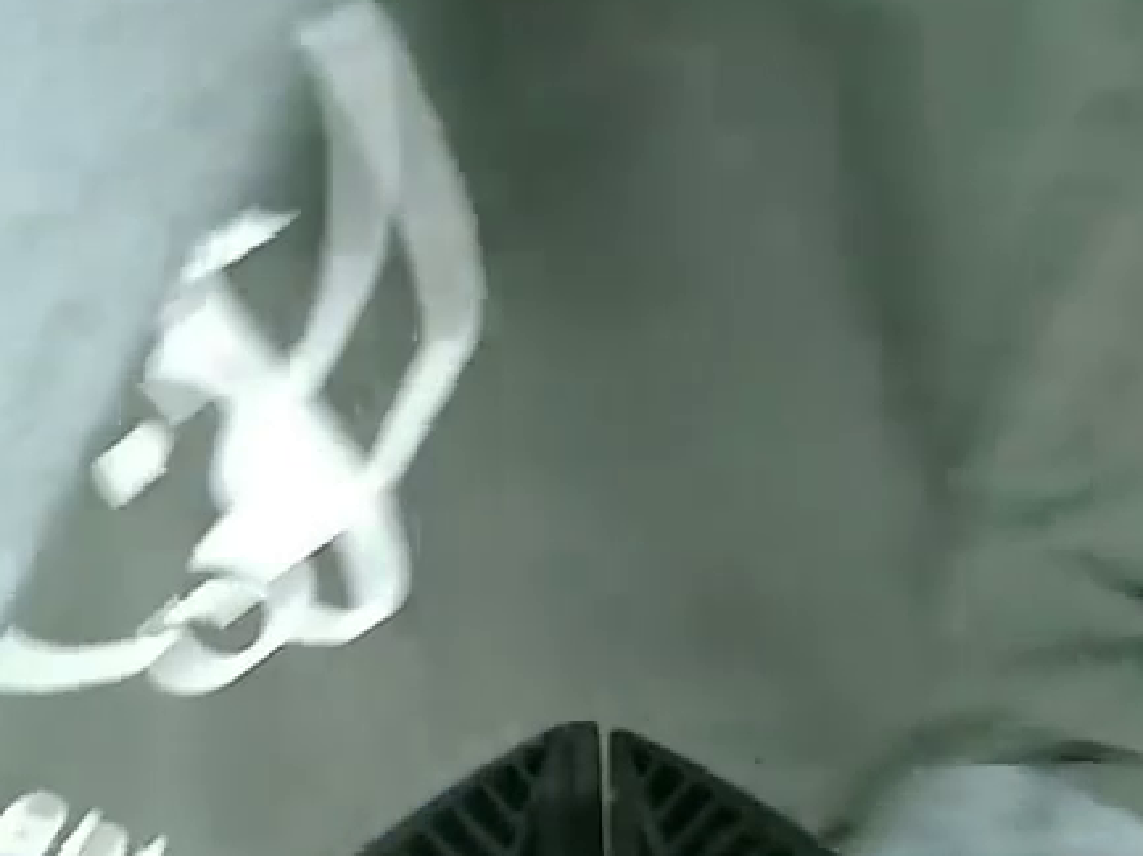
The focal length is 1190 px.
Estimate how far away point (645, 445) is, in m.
0.213
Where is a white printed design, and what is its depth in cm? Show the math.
Pixel: (273, 471)
Opposite edges: (160, 333), (412, 460)
Span in pixels = √((412 - 160)² + (460 - 333)²) = 282 px
Real span ≈ 5.2 cm
Depth = focal length · real span / span in pixels = 1190 · 5.2 / 282 = 21.9 cm
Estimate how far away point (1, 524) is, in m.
0.230
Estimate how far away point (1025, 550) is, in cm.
20.9
